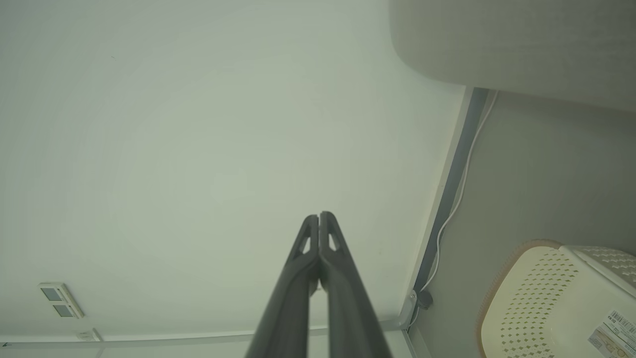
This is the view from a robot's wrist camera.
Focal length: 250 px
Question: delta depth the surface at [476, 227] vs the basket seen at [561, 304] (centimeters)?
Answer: 26.5

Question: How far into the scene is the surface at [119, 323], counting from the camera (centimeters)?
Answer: 84.0

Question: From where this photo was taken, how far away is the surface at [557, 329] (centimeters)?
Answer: 43.9

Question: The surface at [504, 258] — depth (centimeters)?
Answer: 58.8

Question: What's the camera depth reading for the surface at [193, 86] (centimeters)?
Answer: 56.4

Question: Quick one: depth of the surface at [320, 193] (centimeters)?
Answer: 72.5

